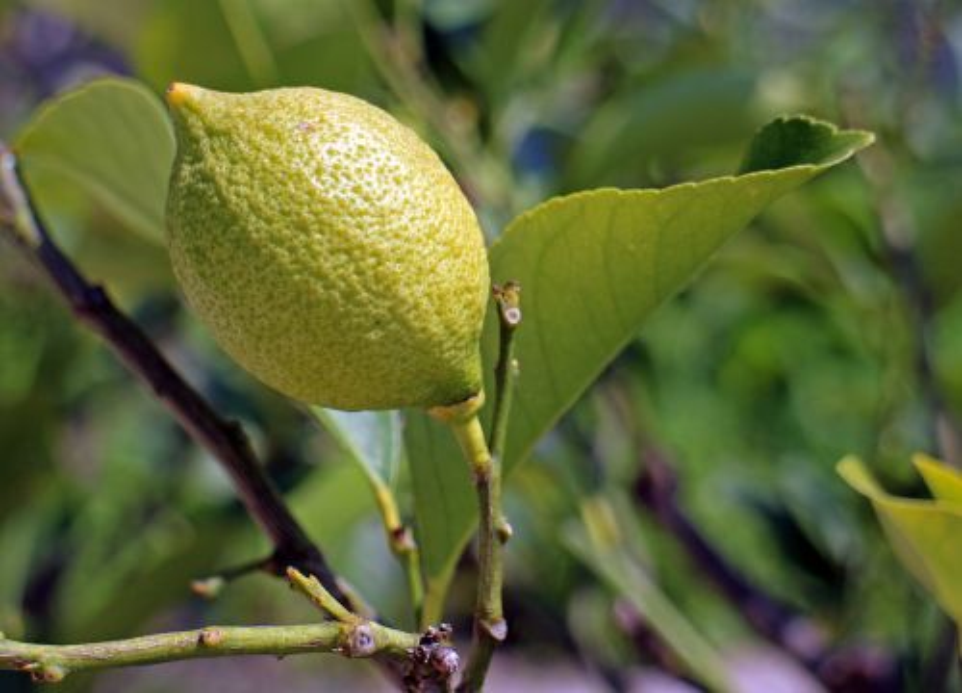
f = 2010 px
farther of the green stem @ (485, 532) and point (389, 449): point (389, 449)
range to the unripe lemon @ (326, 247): 342 mm
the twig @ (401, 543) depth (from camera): 408 mm
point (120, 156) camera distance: 445 mm
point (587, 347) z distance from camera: 405 mm
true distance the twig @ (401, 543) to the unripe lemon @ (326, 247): 88 mm
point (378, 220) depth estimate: 346 mm
